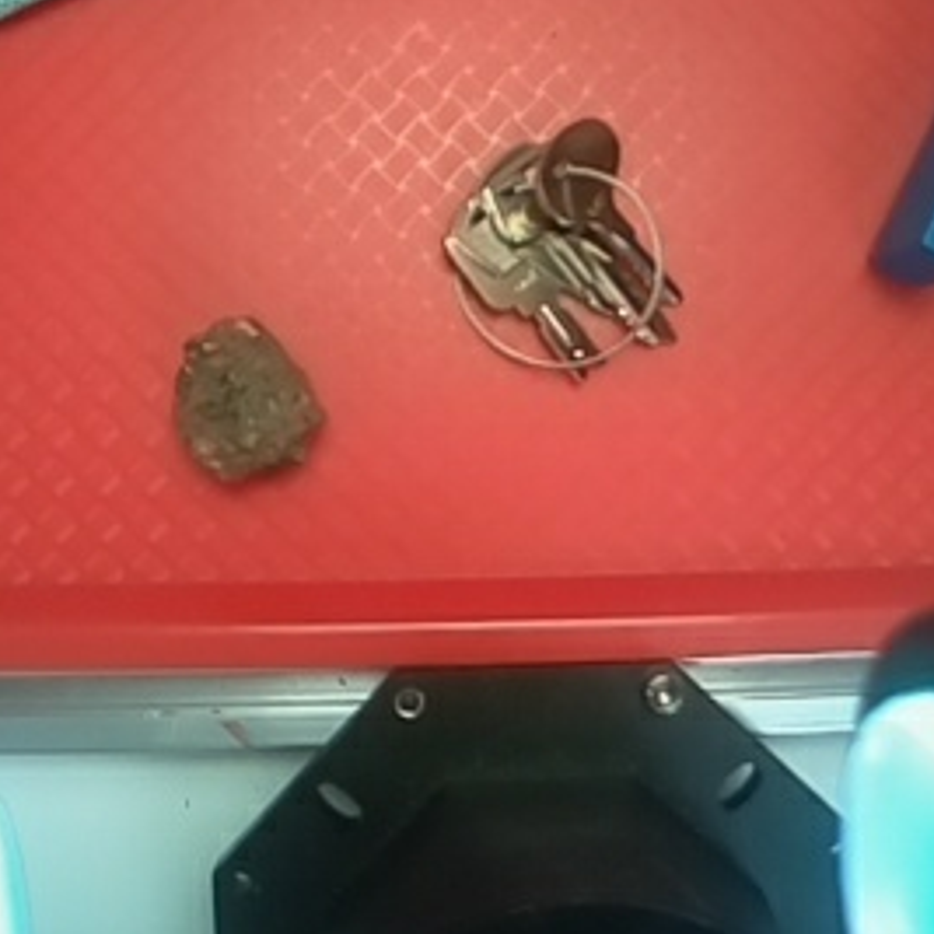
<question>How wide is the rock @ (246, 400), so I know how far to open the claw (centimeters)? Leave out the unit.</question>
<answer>3</answer>
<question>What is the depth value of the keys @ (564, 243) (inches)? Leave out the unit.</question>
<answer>11</answer>
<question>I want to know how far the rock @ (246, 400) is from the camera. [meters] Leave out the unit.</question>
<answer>0.26</answer>
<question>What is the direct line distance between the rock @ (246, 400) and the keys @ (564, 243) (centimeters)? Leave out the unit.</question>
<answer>9</answer>
